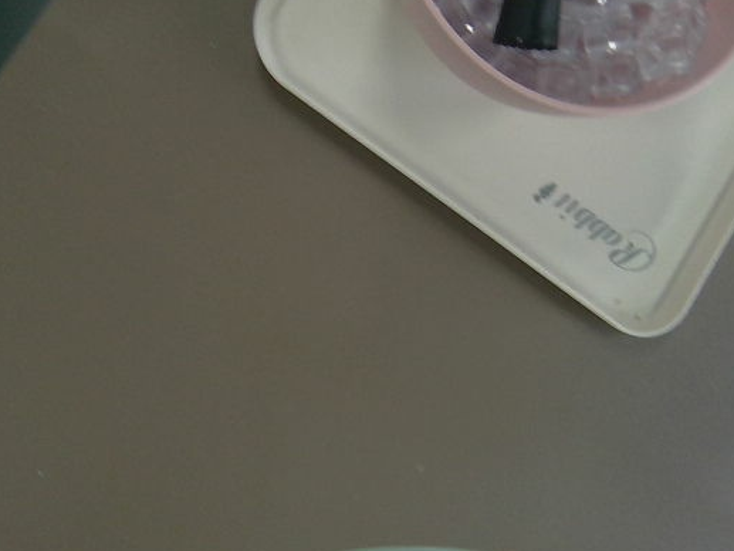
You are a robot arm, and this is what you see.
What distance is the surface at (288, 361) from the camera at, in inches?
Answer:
14.9
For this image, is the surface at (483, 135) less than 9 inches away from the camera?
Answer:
No
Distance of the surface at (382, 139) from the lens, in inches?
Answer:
15.1
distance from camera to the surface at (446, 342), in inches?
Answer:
15.6
